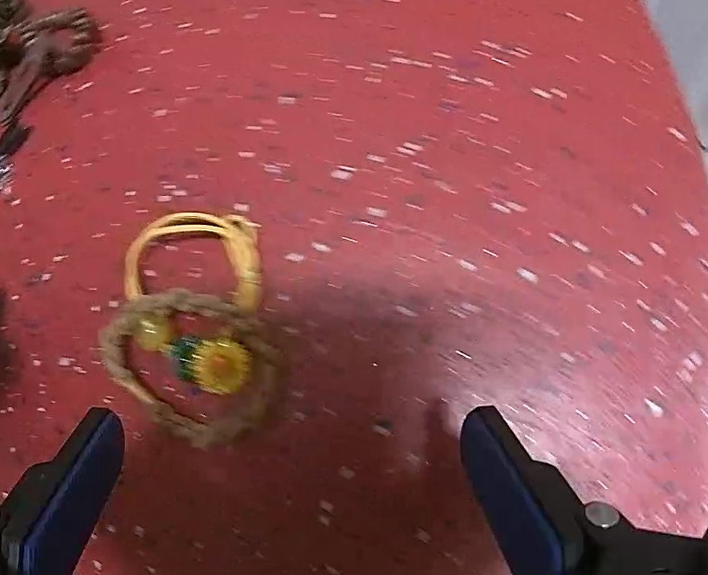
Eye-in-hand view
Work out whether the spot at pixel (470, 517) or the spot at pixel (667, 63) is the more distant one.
the spot at pixel (667, 63)
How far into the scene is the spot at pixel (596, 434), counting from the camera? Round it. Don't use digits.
fourteen centimetres
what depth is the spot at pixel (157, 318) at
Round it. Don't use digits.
fifteen centimetres
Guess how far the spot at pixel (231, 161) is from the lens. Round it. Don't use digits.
eighteen centimetres
